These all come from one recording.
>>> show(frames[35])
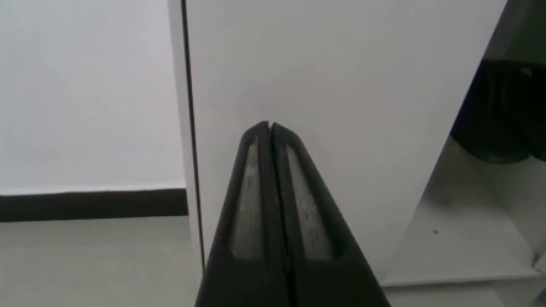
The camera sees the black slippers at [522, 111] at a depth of 49.1cm.
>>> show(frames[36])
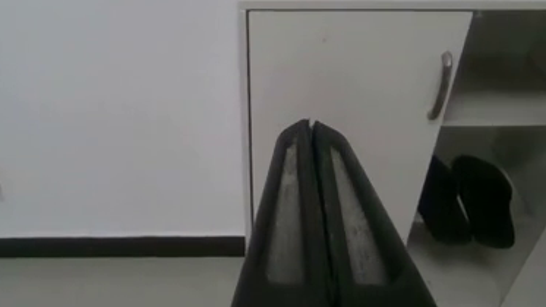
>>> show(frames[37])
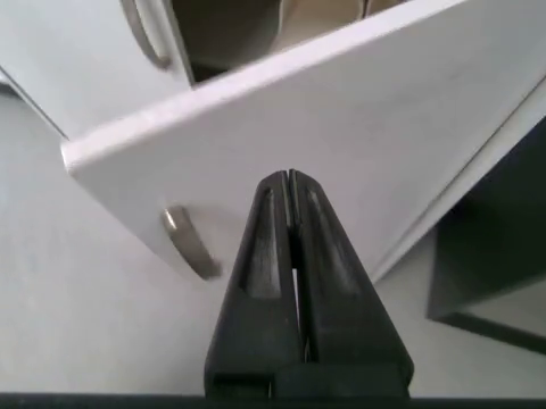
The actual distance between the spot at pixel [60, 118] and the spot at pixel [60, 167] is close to 53.7cm.
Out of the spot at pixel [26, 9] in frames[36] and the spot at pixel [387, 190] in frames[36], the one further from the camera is the spot at pixel [26, 9] in frames[36].
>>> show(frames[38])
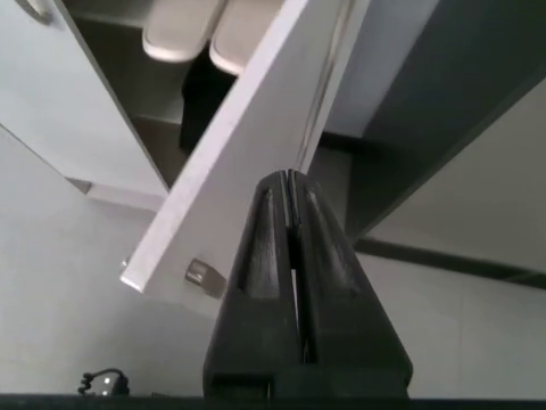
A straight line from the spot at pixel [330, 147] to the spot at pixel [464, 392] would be 73.2cm long.
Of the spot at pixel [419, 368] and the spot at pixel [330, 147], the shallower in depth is the spot at pixel [419, 368].
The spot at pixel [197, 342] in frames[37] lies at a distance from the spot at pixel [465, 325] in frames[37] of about 62.9cm.
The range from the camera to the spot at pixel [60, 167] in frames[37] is 104.5cm.
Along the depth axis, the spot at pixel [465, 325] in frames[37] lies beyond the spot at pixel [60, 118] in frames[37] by 29.8cm.
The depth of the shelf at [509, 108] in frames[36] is 69.8cm.
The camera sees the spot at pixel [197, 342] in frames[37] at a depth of 86.0cm.
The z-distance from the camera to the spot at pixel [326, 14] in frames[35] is 28.6cm.
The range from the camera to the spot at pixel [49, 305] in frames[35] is 63.0cm.
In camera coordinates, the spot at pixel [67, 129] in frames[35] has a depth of 64.0cm.
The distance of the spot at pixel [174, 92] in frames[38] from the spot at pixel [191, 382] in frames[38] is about 67.4cm.
